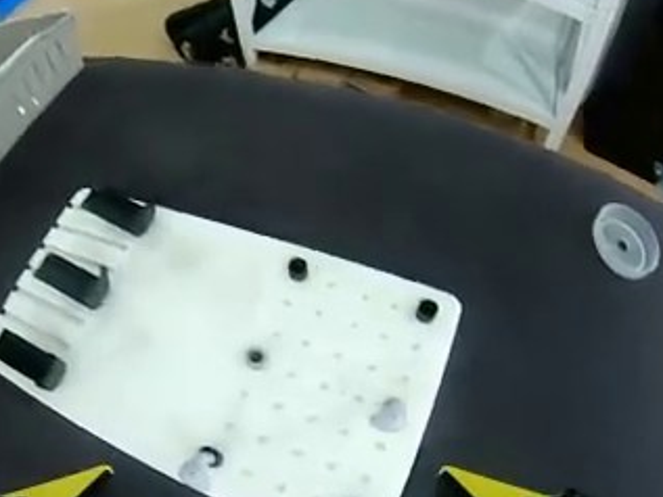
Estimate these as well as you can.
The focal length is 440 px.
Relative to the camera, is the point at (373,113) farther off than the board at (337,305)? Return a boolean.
True

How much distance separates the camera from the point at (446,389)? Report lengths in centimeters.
It's about 23.8 cm away.

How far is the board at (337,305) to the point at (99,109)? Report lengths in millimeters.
About 322 mm, straight-line.

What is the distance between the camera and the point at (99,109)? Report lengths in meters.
0.389 m, roughly.

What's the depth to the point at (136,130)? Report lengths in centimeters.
It's roughly 36.4 cm from the lens.

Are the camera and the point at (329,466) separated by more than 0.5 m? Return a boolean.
False

